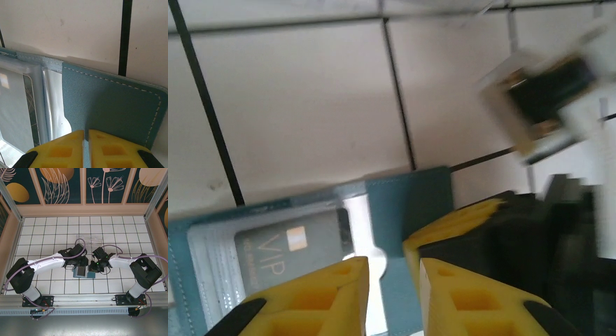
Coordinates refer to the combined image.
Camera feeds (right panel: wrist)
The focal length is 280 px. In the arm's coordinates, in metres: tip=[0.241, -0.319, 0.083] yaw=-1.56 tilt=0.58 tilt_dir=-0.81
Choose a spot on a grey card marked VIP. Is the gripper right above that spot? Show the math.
Grey card marked VIP: at (287, 245)
Where the gripper would land: (344, 225)
Gap right in the picture ≈ -0.030 m
Gap up in the picture ≈ -0.007 m
Picture right, in the arm's axes = (cos(yaw), sin(yaw)) = (cos(-1.56), sin(-1.56)) = (0.011, -1.000)
Picture up, in the arm's axes = (-sin(yaw), cos(yaw)) = (1.000, 0.011)
Move = gap right × picture right + gap up × picture up = -0.030 × (0.011, -1.000) + (-0.007) × (1.000, 0.011) = (-0.007, 0.030) m
Target = tip + move = (0.241, -0.319) + (-0.007, 0.030) = (0.234, -0.289) m
Distance to move = √((-0.007)² + 0.030²) = 0.031 m
Lined up (within 0.02 m)? 0.031 ≥ 0.02, so no
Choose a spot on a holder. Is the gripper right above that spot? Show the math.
Holder: at (409, 196)
Where the gripper would land: (344, 225)
Gap right in the picture ≈ 0.044 m
Gap up in the picture ≈ 0.012 m
Picture right, in the arm's axes = (cos(yaw), sin(yaw)) = (cos(-1.56), sin(-1.56)) = (0.011, -1.000)
Picture up, in the arm's axes = (-sin(yaw), cos(yaw)) = (1.000, 0.011)
Move = gap right × picture right + gap up × picture up = 0.044 × (0.011, -1.000) + 0.012 × (1.000, 0.011) = (0.012, -0.044) m
Target = tip + move = (0.241, -0.319) + (0.012, -0.044) = (0.253, -0.363) m
Distance to move = √(0.012² + (-0.044)²) = 0.046 m
Lined up (within 0.02 m)? 0.046 ≥ 0.02, so no
